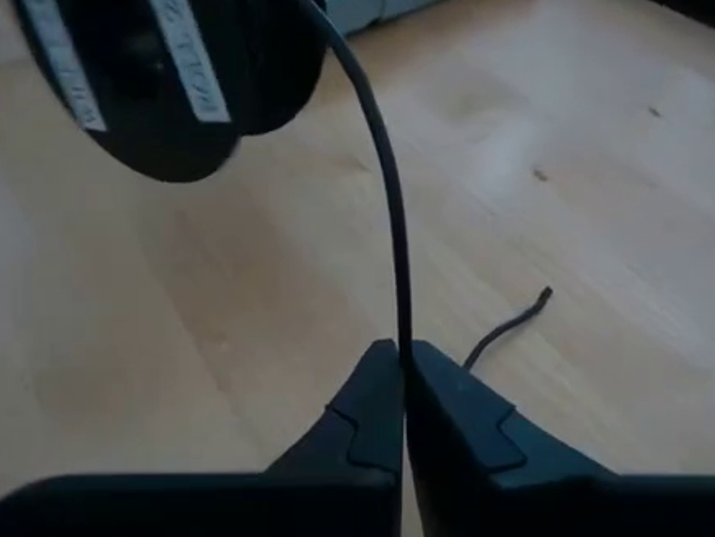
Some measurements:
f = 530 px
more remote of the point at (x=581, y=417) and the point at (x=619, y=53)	the point at (x=619, y=53)
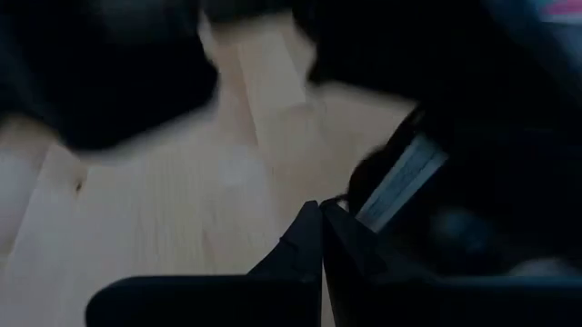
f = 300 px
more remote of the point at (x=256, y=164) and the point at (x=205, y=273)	the point at (x=256, y=164)
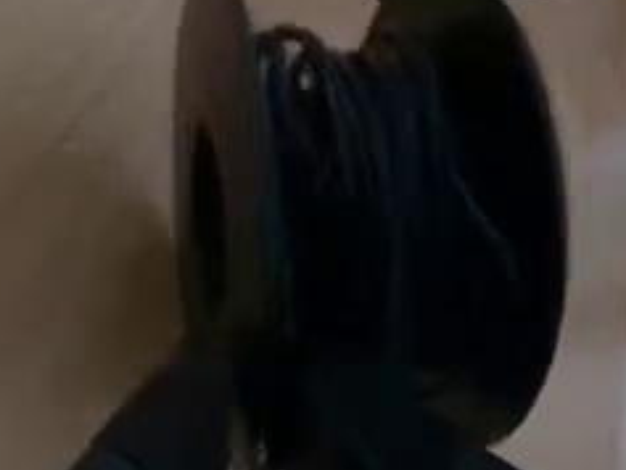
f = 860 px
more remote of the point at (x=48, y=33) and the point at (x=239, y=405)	the point at (x=48, y=33)
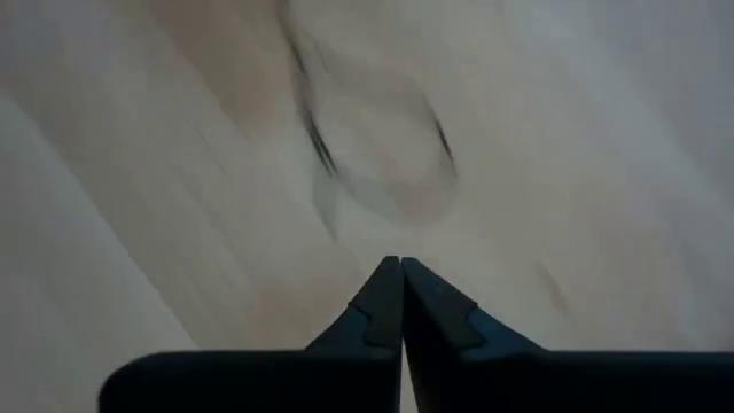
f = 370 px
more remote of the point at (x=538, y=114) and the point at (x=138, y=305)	the point at (x=538, y=114)
